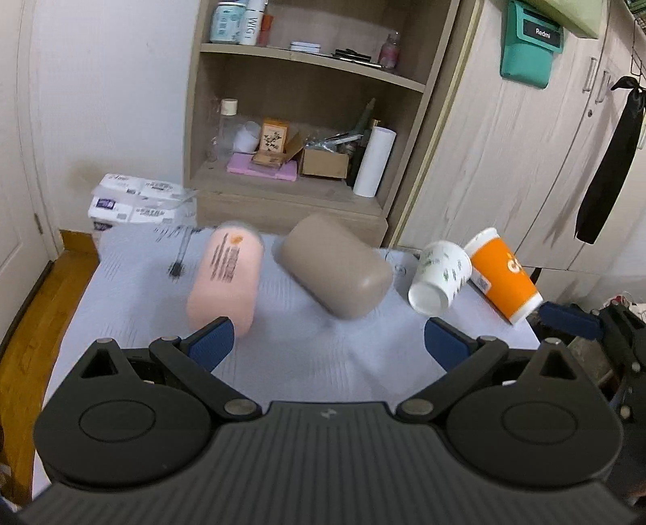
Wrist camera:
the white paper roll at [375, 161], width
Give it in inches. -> roughly 2.4 inches
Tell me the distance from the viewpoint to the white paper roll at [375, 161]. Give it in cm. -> Around 69.3 centimeters.
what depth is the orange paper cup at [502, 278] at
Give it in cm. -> I'd say 36.5 centimeters.
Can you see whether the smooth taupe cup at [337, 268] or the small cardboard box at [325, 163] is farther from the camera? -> The small cardboard box is further away.
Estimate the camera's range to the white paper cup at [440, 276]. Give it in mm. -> 325 millimeters from the camera.
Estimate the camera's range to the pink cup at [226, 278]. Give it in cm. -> It's about 24.1 centimeters away.
